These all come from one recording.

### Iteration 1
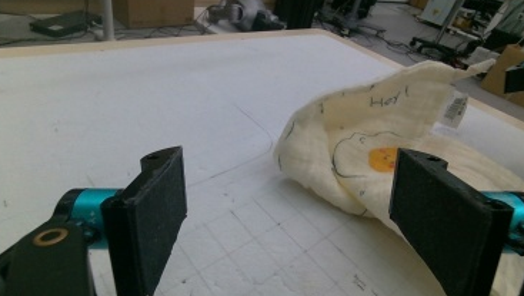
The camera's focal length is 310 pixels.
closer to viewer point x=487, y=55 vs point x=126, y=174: Point x=126, y=174.
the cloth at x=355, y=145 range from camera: 9.1 inches.
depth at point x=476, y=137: 14.0 inches.
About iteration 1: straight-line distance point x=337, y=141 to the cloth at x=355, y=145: 0.5 inches.

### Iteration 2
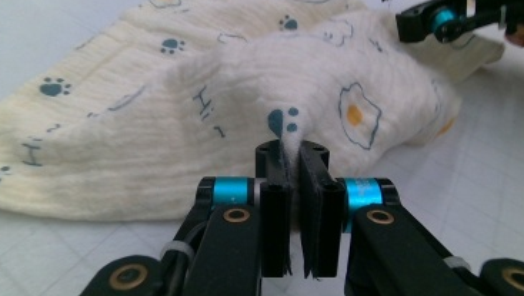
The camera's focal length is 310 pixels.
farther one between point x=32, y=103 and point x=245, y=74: Point x=32, y=103.
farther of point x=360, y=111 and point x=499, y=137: Point x=499, y=137.

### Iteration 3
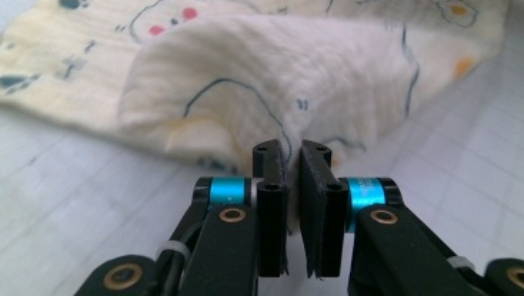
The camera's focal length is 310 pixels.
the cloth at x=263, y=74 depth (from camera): 4.1 inches.
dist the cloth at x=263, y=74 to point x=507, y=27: 8.1 inches.
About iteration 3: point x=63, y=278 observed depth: 4.0 inches.

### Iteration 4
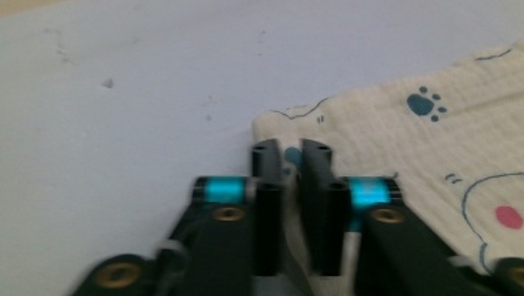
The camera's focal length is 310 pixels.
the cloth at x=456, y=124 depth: 5.1 inches.
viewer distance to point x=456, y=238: 3.5 inches.
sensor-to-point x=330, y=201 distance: 2.9 inches.

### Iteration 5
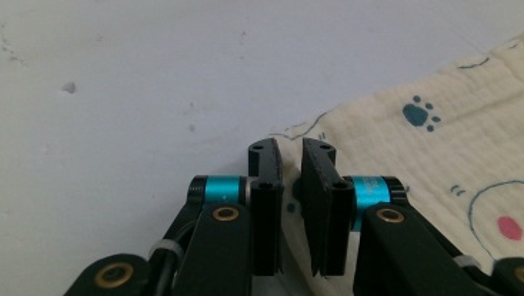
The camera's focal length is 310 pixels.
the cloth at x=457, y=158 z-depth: 4.9 inches.
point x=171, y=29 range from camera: 6.3 inches.
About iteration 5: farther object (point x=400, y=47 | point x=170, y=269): Point x=400, y=47.
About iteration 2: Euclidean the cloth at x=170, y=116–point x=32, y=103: 3.6 inches.
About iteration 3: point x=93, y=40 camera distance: 6.4 inches.
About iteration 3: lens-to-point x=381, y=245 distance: 2.4 inches.
